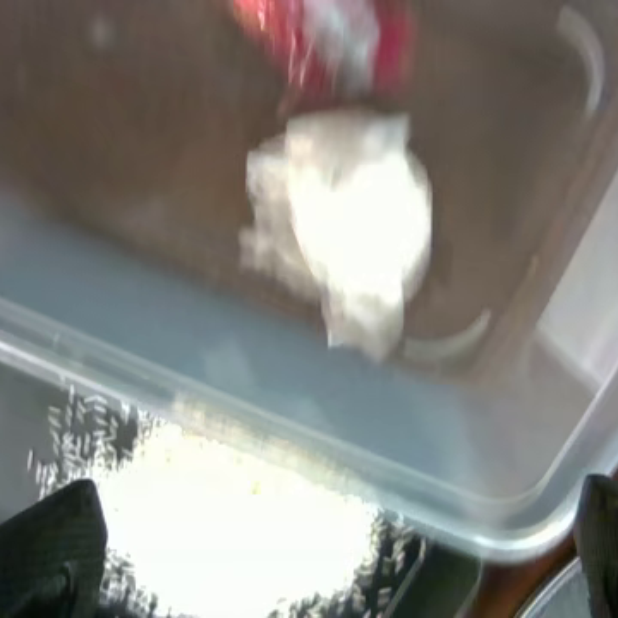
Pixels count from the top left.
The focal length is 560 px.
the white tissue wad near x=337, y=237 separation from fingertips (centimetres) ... 13.9
